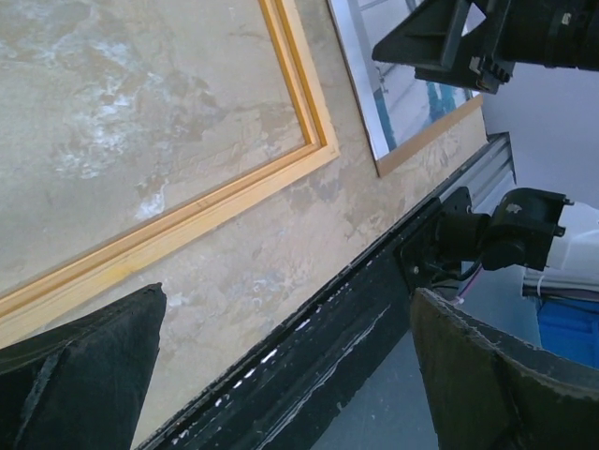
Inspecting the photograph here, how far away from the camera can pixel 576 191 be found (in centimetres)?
66.8

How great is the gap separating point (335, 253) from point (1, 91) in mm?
289

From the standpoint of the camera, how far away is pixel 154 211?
27.9 centimetres

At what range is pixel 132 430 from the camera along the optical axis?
0.396ft

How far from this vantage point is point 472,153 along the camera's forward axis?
61.9cm

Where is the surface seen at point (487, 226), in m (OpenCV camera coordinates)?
(0.222, 0.002, 0.469)

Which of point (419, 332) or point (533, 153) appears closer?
point (419, 332)

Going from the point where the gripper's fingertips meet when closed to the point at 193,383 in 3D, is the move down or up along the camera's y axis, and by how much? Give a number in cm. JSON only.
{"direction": "down", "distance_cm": 9.3}

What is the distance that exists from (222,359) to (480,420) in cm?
25.7

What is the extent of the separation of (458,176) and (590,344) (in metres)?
0.490

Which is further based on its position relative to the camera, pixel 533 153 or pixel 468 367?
pixel 533 153

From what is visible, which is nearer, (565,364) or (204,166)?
(565,364)

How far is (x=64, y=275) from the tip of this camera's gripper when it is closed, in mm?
165

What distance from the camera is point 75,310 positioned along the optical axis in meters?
0.246

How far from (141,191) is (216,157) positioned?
0.213 ft

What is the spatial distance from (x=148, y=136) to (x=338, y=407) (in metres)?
0.312

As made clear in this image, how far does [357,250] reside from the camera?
16.84 inches

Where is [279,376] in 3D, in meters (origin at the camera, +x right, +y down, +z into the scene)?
(-0.018, 0.135, 0.359)

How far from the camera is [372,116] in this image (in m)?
0.438

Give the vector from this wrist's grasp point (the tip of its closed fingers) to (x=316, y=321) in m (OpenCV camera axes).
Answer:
(0.021, 0.068, 0.243)

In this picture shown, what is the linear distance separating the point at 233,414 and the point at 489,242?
0.333 metres

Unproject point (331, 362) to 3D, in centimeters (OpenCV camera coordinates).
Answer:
(3.3, 13.8, 40.4)

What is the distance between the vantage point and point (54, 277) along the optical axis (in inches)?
9.37

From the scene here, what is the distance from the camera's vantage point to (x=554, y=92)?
2.047 feet

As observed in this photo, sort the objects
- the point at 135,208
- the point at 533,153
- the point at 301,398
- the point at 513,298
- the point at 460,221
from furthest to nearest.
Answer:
the point at 513,298 > the point at 533,153 > the point at 460,221 > the point at 301,398 > the point at 135,208

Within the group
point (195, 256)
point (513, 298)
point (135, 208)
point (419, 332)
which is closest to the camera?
point (419, 332)

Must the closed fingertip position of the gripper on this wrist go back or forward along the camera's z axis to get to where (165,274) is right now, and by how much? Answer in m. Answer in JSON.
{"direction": "forward", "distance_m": 0.136}
